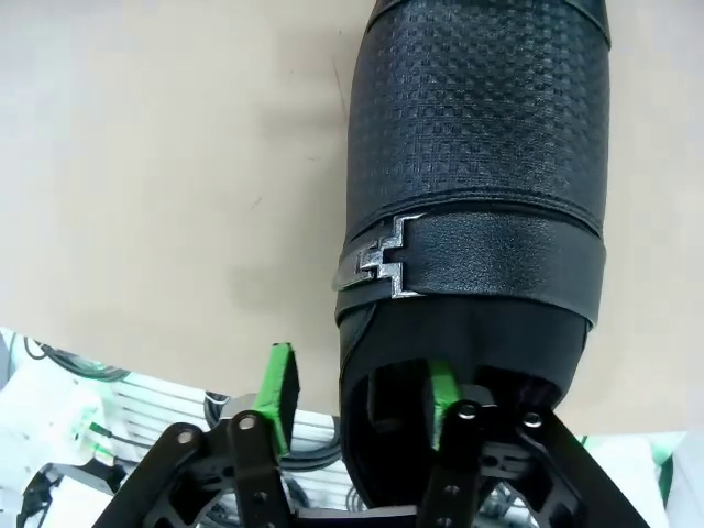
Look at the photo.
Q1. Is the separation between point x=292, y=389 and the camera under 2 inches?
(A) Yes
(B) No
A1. B

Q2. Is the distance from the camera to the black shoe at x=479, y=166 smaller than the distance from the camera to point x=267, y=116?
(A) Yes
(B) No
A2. A

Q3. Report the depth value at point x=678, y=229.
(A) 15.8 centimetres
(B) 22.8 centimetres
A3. A

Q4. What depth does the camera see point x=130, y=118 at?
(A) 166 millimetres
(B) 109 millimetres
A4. A

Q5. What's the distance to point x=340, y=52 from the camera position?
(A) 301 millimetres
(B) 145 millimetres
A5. B

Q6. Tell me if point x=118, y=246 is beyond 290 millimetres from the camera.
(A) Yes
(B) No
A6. B

